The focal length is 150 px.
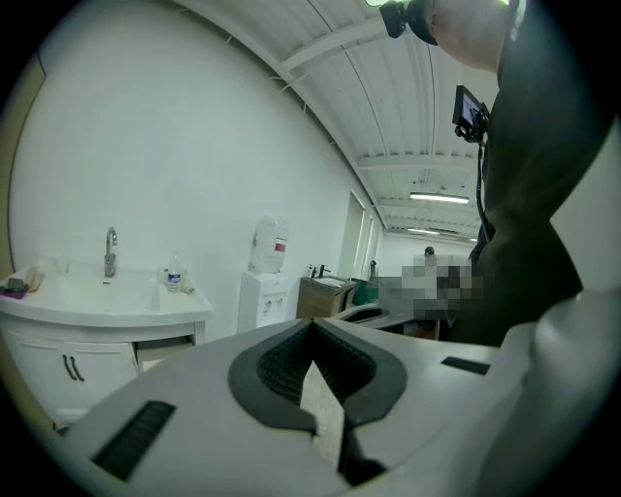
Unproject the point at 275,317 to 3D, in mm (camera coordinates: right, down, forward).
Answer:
(-302, 589, 1134)

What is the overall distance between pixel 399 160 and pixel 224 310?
313.3 centimetres

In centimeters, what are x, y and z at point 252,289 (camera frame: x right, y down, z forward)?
(-45.0, 32.6, 105.8)

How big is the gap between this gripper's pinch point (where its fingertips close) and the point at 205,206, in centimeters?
110.6

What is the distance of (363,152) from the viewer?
229.3 cm

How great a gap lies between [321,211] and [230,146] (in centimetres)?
137.4

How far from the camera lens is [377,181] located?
3.112 metres

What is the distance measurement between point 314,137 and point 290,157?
62.4cm

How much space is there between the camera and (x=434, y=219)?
394.0cm

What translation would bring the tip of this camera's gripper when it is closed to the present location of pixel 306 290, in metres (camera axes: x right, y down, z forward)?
(-0.073, 0.489, 1.674)

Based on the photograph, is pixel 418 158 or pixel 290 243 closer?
pixel 290 243

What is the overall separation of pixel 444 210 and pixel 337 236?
3404 millimetres

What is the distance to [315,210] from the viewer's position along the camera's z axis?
190.6 cm

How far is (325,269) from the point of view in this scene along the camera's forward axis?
215.3cm

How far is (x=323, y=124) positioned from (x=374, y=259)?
14.748 ft

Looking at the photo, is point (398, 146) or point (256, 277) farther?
point (398, 146)

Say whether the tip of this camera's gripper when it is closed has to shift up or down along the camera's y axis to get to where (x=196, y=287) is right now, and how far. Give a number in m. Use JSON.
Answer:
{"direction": "down", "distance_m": 0.177}

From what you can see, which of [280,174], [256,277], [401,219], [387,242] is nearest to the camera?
[256,277]

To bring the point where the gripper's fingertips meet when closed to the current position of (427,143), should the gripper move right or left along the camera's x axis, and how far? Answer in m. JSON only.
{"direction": "right", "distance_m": 1.740}

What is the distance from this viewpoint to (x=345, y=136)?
1.964 meters

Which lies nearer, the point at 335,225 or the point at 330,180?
the point at 330,180

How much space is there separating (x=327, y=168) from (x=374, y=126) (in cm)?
93.3

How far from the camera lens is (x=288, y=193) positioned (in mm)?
1478

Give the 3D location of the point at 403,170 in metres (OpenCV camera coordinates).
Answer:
(1.824, -1.536, 2.433)

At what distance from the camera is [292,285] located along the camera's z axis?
5.649 feet

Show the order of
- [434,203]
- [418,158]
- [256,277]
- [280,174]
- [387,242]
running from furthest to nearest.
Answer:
[387,242]
[434,203]
[418,158]
[280,174]
[256,277]

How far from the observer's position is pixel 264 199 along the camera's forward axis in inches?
49.21
